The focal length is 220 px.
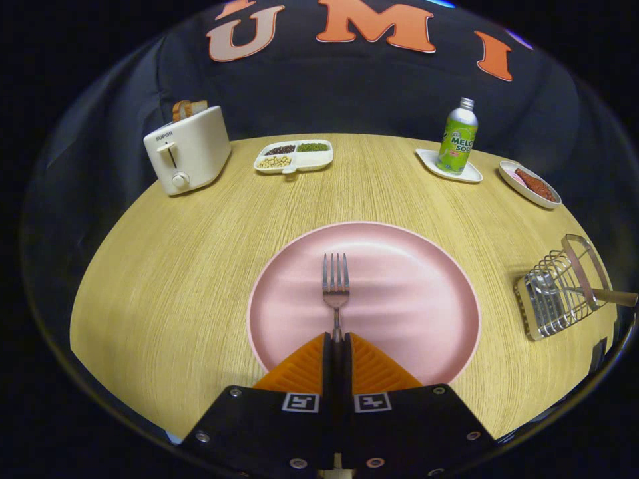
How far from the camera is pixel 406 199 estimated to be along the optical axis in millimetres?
308

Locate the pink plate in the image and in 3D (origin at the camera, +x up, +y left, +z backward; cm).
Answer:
[413, 293], at (-5.8, -8.8, -18.7)

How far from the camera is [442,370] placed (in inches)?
4.70

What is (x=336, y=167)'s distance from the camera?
0.393 metres

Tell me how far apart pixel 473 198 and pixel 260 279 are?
367mm

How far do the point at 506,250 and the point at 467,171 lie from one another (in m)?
0.249

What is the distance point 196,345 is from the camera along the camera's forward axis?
15.6 cm

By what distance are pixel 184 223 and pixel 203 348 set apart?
23.2cm

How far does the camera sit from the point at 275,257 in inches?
7.79

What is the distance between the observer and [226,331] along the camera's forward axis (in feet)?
0.557

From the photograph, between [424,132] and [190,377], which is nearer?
[190,377]

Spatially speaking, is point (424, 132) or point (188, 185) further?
point (424, 132)

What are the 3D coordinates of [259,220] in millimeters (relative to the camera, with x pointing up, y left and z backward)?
(30, 82, -291)

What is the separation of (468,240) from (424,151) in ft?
1.055

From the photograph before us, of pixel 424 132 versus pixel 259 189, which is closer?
pixel 259 189

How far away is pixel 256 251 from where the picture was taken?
0.813ft

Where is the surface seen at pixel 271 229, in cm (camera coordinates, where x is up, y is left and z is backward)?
(1.5, 6.2, -27.5)

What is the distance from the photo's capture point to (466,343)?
0.128 meters
